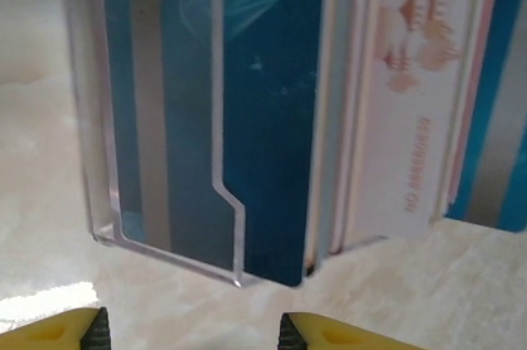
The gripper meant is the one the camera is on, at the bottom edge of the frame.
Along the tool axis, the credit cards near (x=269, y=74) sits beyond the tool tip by 0.031 metres.
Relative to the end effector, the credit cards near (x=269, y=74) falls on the right.
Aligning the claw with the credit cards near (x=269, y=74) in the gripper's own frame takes 0.015 metres right and 0.041 metres up.
